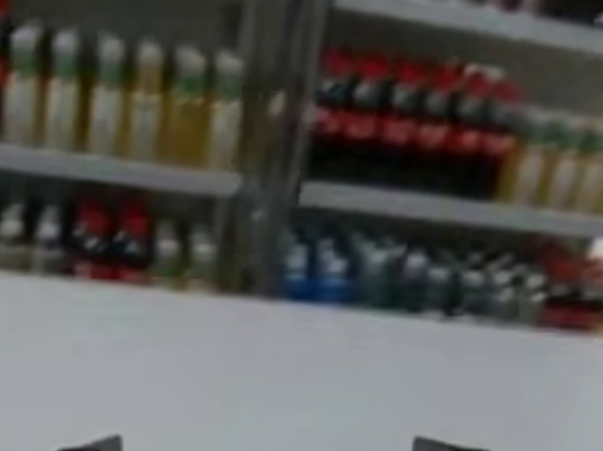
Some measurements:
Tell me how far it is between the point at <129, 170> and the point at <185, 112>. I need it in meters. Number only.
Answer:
0.145
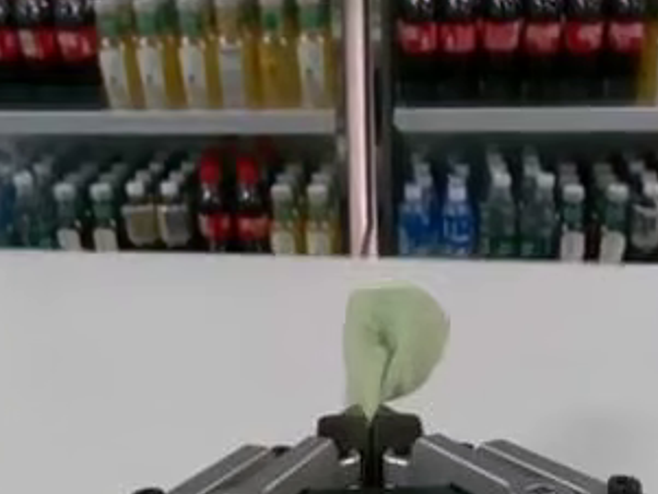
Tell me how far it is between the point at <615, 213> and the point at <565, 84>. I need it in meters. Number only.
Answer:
0.254
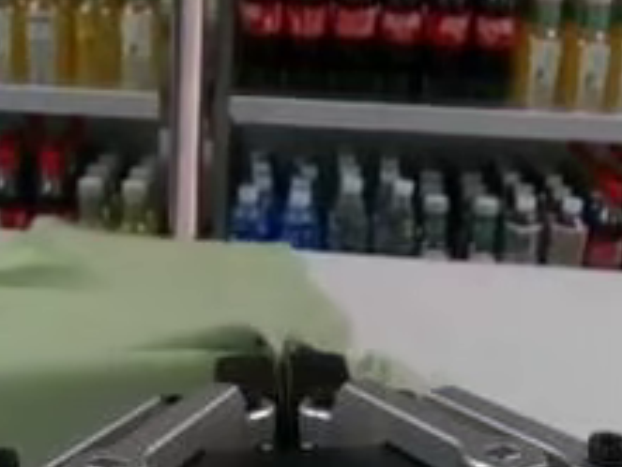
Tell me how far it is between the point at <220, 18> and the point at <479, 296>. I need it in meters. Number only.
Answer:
0.842
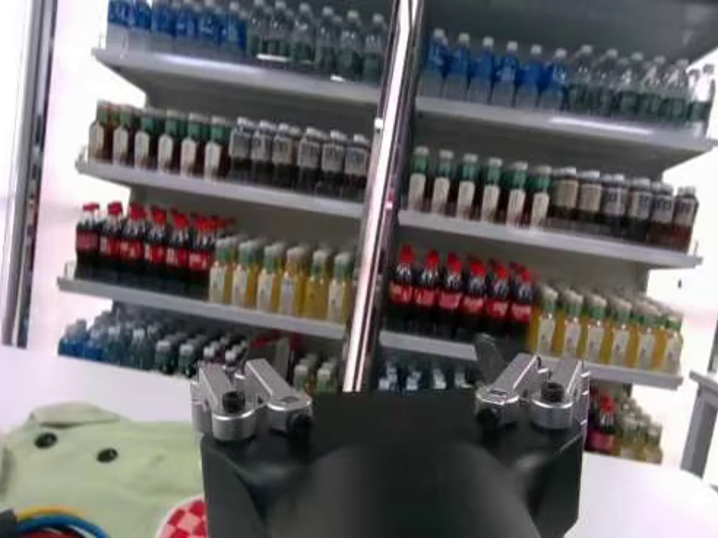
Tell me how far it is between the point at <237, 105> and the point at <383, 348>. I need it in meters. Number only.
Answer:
0.991
